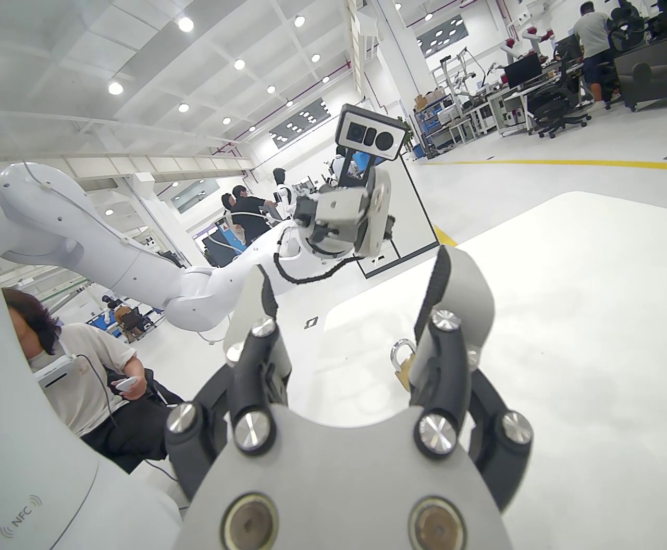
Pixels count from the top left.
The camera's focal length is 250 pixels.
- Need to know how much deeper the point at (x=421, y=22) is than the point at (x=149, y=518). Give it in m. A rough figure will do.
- 5.4 metres
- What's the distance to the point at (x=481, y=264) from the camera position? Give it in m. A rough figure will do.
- 0.5 metres
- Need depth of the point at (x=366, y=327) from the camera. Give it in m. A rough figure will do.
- 0.5 metres
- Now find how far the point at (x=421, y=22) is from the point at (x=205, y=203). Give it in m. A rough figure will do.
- 6.8 metres
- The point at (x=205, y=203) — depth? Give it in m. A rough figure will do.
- 5.8 metres
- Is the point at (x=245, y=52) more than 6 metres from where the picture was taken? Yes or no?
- no
